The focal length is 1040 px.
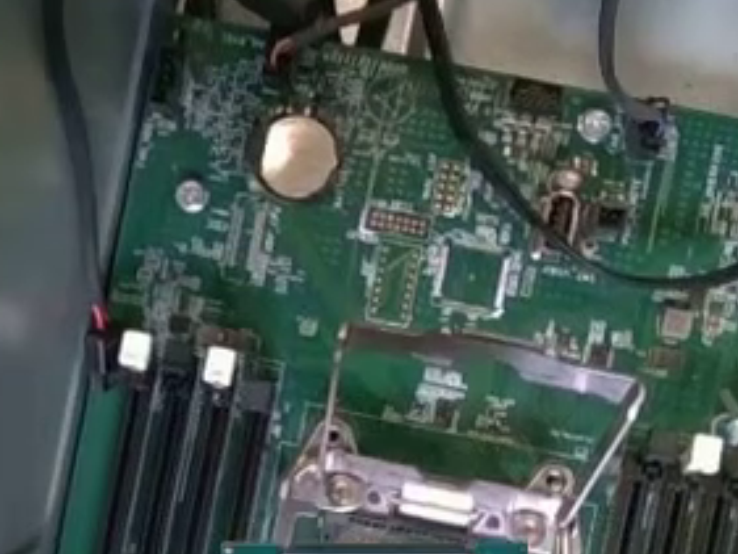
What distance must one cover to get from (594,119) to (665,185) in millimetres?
24

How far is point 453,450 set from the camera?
258 millimetres

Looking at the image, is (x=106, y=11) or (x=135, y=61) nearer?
(x=106, y=11)

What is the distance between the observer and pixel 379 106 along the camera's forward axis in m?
0.265

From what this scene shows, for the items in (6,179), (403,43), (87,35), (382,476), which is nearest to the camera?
(6,179)

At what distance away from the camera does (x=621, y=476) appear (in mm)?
256

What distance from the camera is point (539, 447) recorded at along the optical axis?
258 mm

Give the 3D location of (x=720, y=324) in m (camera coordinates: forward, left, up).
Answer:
(0.261, -0.086, -0.012)

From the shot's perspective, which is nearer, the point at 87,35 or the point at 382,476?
the point at 87,35

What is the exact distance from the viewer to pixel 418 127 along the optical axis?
265mm

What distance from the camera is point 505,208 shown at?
0.863ft

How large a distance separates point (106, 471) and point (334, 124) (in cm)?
10.5

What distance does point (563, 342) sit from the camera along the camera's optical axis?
260 millimetres

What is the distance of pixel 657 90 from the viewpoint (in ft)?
0.919

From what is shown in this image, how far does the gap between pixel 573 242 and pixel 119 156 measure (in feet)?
0.373

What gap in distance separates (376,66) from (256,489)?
11.0 centimetres

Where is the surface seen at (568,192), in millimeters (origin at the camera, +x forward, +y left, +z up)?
(249, -46, 19)

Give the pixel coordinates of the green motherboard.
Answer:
(505, 216)
